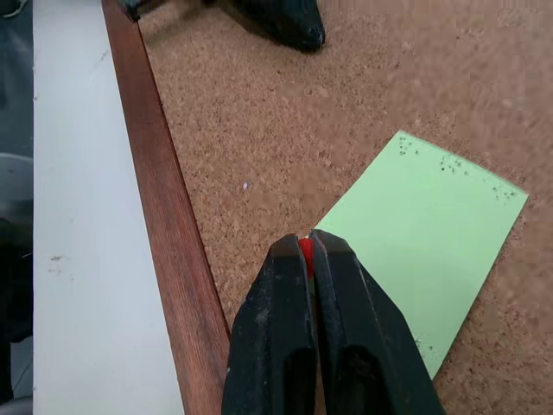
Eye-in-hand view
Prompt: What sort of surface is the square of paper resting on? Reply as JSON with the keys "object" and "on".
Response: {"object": "square of paper", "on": "cork board"}

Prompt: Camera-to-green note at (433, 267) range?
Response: 10.6 centimetres

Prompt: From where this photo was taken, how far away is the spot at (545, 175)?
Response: 11.8 centimetres

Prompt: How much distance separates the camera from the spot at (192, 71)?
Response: 17.0 centimetres

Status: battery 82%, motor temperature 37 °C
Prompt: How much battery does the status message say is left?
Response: The battery is at 82%.

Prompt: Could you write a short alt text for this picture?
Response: A dark gripper holds a small red object over a wood-framed cork board with a pale green note on it.

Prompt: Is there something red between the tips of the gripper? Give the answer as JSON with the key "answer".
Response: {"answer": "yes"}

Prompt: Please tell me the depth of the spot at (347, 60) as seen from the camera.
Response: 15.9 centimetres

